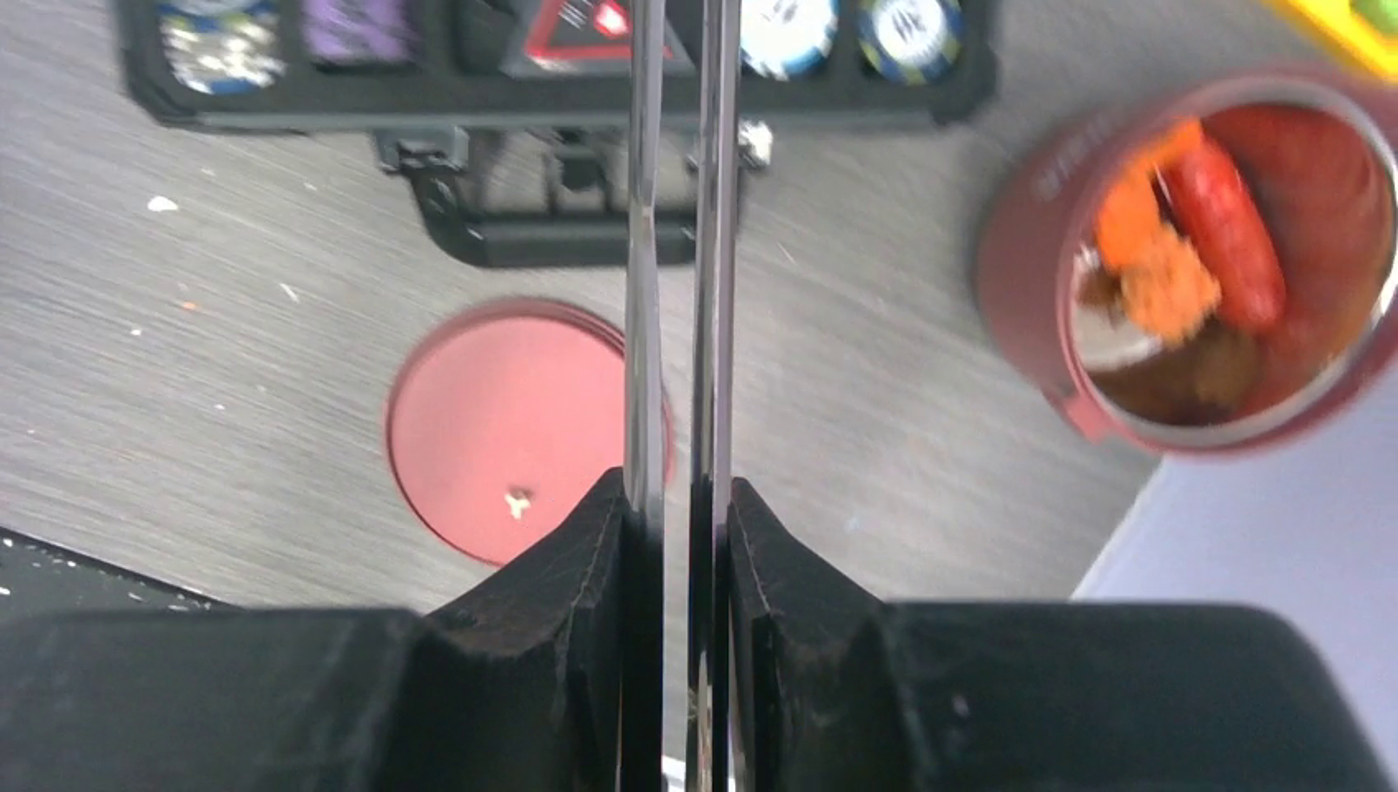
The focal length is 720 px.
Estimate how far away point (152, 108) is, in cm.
26.5
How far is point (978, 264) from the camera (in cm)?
34.3
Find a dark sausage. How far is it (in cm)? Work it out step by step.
Pixel: (1210, 198)
Endpoints: (1188, 152), (1269, 329)
Apparent size = √((1269 - 1188)² + (329 - 152)²) = 195 px
Physical size ≈ 8.8 cm
Distance = focal length × physical size / apparent size = 720 × 8.8 / 195 = 32.5 cm
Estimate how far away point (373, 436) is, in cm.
35.9
